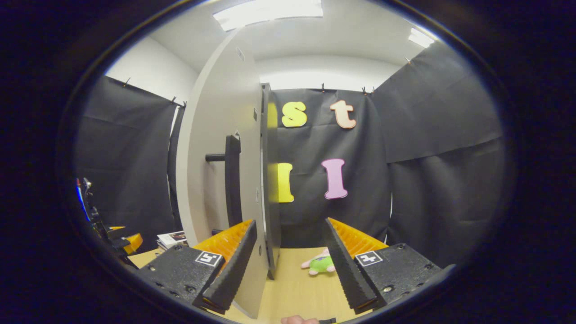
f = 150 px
Seen from the camera, point (x=396, y=83) lies at a depth of 646 millimeters.
Of the pink-and-green plush toy located at (x=320, y=263) and point (x=373, y=198), the lower depth value goes to the pink-and-green plush toy located at (x=320, y=263).
Between the pink-and-green plush toy located at (x=320, y=263) and point (x=350, y=119), the distance is 1101 millimeters.
The z-distance from the camera to point (x=410, y=146) is 660 millimeters.
